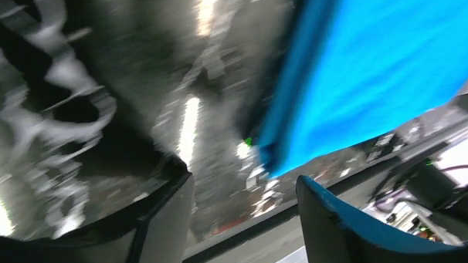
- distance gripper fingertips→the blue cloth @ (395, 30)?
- 10.6cm
